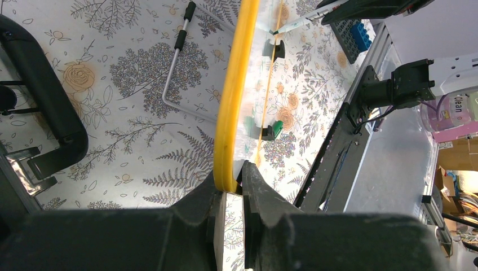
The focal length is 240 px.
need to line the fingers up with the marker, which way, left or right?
right

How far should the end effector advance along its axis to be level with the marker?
about 19.5 cm

